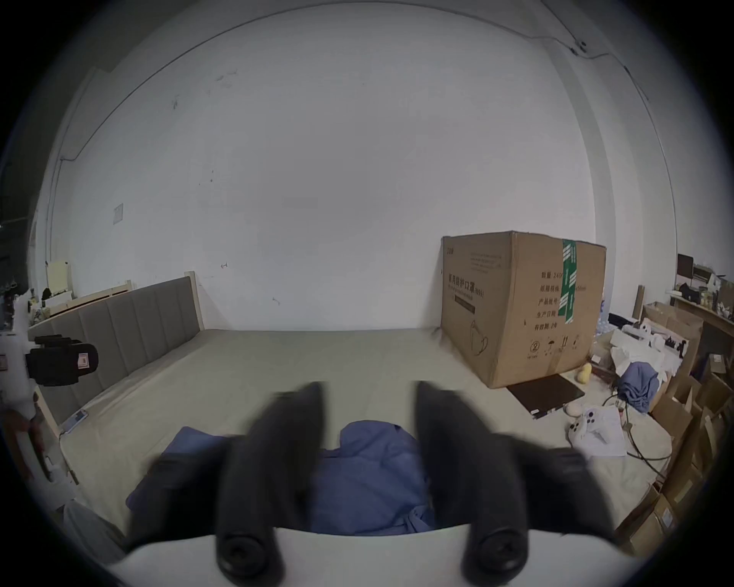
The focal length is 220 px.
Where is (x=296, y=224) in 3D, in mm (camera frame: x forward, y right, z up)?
(1075, -367, 367)

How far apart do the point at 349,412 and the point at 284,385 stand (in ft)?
0.833

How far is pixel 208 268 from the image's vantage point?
1.117 m

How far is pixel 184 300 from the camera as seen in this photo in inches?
39.85

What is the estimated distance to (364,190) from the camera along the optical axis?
3.407 feet

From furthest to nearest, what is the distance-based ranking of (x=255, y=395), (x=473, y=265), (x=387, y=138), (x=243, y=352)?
(x=387, y=138) > (x=243, y=352) > (x=473, y=265) > (x=255, y=395)

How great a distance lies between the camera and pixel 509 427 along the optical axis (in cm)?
41.5

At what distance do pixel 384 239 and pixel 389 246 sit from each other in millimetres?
45

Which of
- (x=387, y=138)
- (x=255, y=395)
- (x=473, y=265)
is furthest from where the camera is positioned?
(x=387, y=138)

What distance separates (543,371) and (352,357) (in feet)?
2.462

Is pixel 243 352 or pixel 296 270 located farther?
pixel 296 270

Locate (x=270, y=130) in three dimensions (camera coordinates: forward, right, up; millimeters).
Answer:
(948, -555, 944)

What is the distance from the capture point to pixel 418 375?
0.717 m

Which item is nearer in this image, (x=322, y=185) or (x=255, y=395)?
(x=255, y=395)

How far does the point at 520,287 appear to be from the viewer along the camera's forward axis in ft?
1.712

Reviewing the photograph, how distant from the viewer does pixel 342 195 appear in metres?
1.045

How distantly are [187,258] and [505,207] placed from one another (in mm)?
1996

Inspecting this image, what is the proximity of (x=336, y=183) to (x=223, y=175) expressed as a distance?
0.722 metres

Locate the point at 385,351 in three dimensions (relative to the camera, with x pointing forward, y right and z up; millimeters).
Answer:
(913, 82, -248)

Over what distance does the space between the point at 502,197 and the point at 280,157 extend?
128.5 centimetres

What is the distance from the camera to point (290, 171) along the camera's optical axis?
1.011 meters

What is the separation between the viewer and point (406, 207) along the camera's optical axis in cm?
105.7

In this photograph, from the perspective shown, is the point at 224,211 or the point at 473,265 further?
the point at 224,211
